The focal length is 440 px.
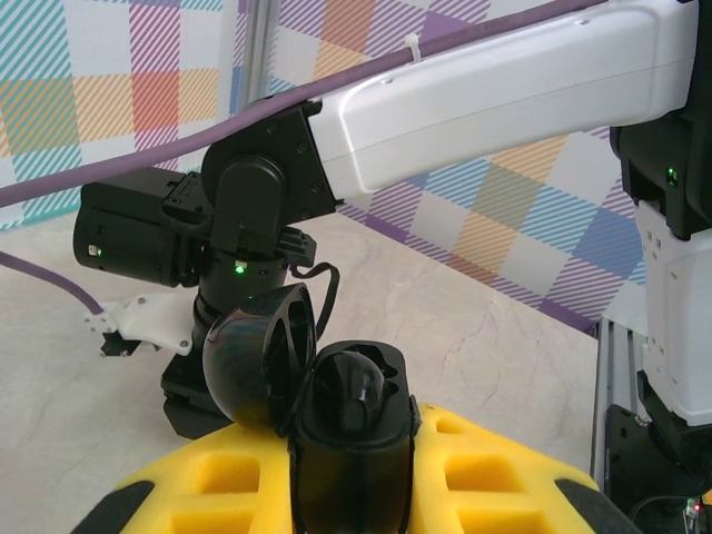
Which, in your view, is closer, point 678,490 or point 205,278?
point 205,278

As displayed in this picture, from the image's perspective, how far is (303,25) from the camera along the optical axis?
76.1cm

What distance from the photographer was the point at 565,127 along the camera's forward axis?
0.721 ft

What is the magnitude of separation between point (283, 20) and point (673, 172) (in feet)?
2.40

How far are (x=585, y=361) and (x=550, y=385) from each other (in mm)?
98

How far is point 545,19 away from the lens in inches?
8.49

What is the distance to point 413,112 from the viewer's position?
0.22 meters

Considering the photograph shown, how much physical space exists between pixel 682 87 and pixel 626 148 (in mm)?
68

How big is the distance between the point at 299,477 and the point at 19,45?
2.056 ft

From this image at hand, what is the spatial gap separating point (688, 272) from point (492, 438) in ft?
0.89

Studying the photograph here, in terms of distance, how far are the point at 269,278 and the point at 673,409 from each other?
34.0cm

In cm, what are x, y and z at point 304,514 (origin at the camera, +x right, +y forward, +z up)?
(-0.8, 7.2, -4.1)

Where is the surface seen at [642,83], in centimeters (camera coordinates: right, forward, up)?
(13.9, 20.5, 8.8)

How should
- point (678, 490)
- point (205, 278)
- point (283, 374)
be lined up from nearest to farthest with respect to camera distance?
point (283, 374)
point (205, 278)
point (678, 490)

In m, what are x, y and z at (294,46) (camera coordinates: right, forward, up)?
(-0.100, 0.784, 0.401)

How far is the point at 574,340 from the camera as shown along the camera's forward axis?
63.4 cm

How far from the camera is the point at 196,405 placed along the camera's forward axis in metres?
0.31

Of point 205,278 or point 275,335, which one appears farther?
point 205,278

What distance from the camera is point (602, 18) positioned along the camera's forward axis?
197 millimetres

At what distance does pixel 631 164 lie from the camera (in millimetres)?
274

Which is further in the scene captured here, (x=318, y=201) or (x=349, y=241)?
(x=349, y=241)

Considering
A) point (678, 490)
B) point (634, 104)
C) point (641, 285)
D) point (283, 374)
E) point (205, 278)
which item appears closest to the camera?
point (283, 374)

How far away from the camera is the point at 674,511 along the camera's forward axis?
40.8 centimetres
